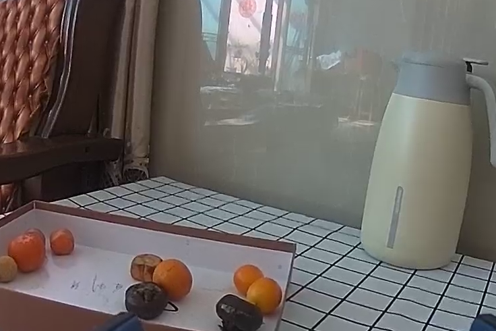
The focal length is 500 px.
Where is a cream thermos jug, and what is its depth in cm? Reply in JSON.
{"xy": [419, 177], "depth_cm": 60.5}
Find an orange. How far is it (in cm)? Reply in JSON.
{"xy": [172, 275], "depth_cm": 46.2}
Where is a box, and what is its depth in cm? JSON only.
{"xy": [56, 302], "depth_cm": 35.1}
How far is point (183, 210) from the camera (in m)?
0.758
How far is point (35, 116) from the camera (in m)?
0.806
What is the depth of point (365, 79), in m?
0.761
